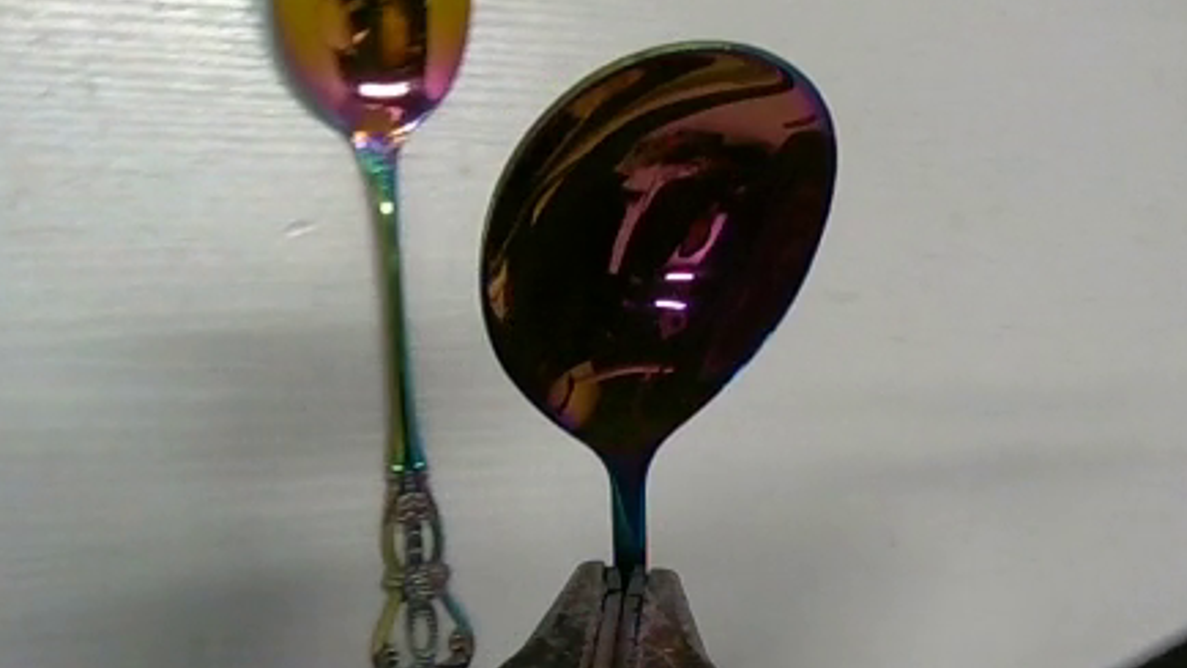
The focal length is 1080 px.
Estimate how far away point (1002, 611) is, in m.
0.360
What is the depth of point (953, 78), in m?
0.308
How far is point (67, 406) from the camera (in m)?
0.227
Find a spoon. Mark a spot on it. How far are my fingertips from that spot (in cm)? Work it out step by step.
Where the fingertips would meet: at (629, 591), depth ≈ 14.9 cm
Spoon: at (663, 201), depth ≈ 12.1 cm
Forward = object depth − fingertip depth = 12.1 − 14.9 = -2.8 cm
Right of the fingertips ≈ 0.5 cm
Down from the fingertips ≈ -4.7 cm
Straight-line distance = √(forward² + right² + down²) = √((-2.8)² + 0.5² + (-4.7)²) = 5.5 cm
